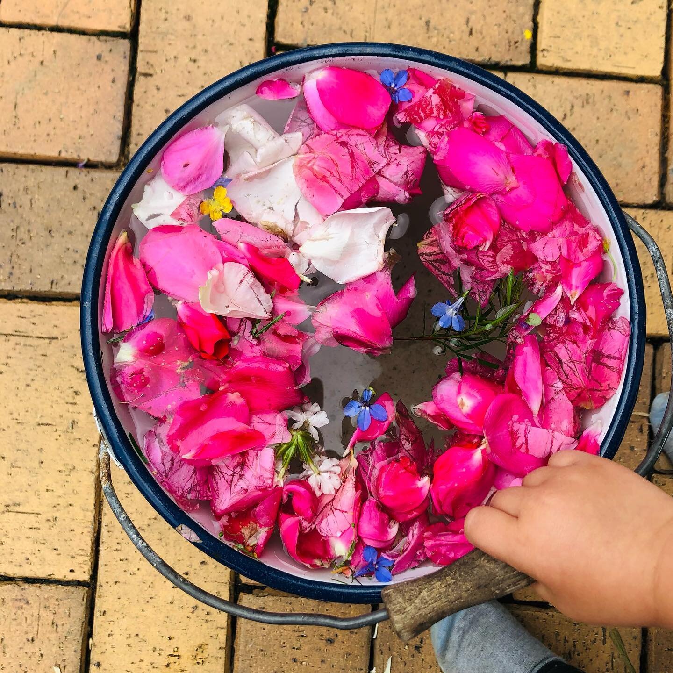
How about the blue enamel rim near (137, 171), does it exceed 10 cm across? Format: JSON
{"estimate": true}

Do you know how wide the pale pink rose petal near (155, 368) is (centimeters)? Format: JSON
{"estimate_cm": 5.2}

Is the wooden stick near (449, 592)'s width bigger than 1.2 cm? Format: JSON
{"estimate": true}

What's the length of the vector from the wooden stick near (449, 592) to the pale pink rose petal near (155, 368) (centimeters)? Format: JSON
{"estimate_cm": 21.2}

